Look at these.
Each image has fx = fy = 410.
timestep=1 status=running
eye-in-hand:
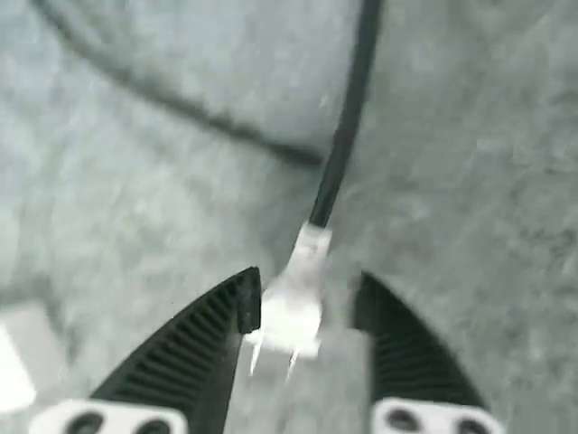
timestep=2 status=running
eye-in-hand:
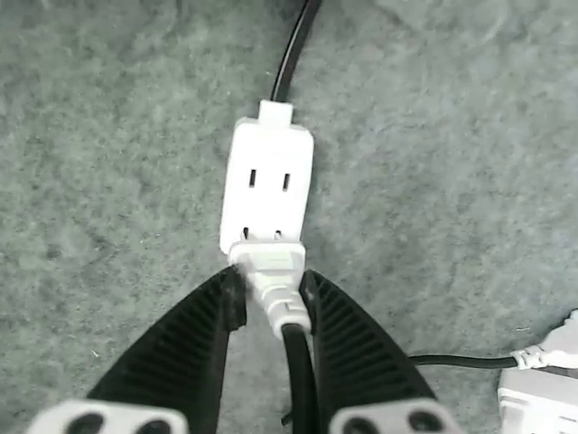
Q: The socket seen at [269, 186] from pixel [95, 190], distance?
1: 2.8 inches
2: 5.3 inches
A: 1
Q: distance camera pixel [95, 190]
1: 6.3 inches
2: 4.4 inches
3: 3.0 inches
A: 1
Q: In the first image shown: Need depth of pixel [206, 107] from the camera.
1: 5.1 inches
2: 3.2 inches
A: 1
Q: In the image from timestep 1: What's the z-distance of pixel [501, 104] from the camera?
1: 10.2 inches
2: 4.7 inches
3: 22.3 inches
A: 2
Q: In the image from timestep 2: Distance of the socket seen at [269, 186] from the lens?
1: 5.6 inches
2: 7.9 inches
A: 1
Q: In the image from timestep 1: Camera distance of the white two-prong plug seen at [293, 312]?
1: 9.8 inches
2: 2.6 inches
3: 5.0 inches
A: 3
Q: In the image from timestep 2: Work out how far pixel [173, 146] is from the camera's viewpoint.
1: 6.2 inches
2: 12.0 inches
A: 1
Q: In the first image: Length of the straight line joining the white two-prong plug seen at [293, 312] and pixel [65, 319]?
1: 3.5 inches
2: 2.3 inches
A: 1
